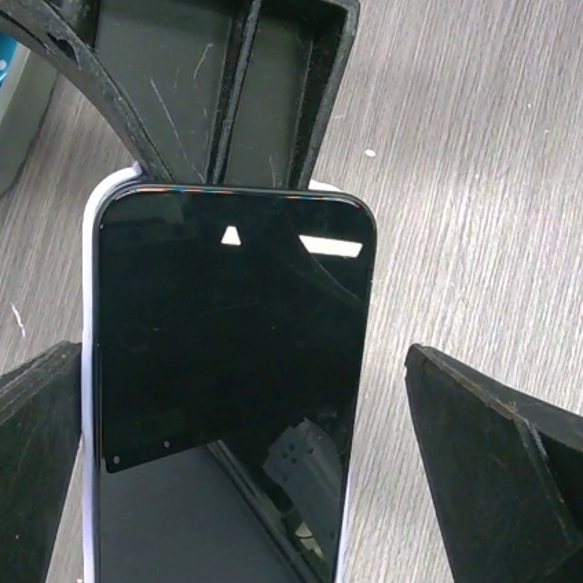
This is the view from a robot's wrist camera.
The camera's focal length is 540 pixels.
Question: How far apart sideways are the gripper tips and the phone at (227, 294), and in what direction, in centimetres?
Answer: Looks like 0.5 cm to the left.

